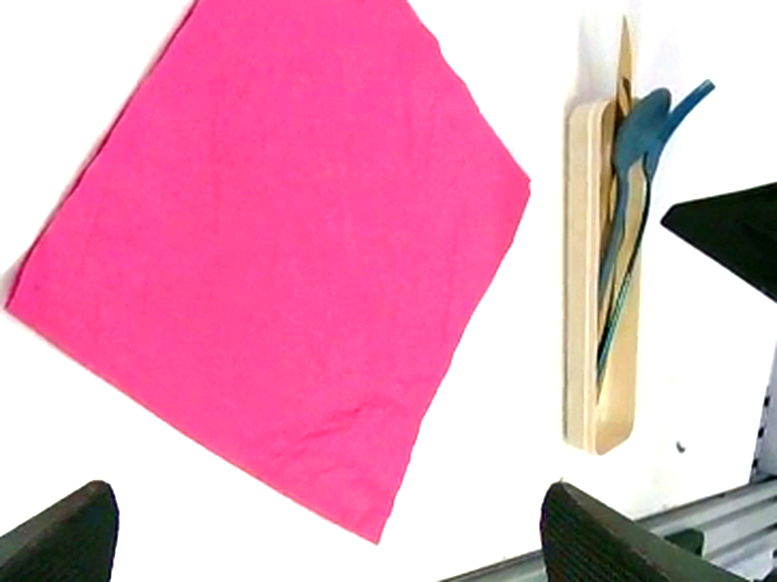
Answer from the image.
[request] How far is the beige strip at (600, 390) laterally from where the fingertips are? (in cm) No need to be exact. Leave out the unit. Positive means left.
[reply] -15
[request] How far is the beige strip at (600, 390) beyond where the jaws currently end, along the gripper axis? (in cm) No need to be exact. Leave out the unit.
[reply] 23
